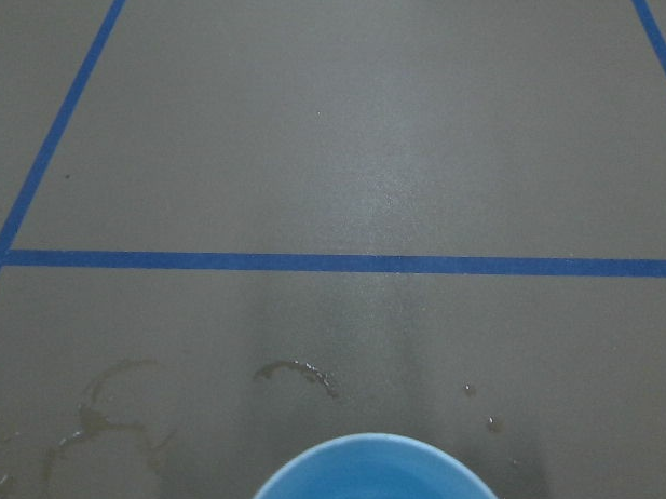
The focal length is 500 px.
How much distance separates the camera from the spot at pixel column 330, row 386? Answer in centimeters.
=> 22.8 centimeters.
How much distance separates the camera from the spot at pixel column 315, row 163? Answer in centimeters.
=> 29.6 centimeters.
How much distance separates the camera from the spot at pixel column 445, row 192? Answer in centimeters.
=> 28.2 centimeters.
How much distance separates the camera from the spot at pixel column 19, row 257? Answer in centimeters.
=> 27.0 centimeters.
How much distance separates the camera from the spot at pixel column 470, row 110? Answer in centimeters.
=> 31.4 centimeters.
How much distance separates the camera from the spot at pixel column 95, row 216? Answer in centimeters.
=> 28.2 centimeters.
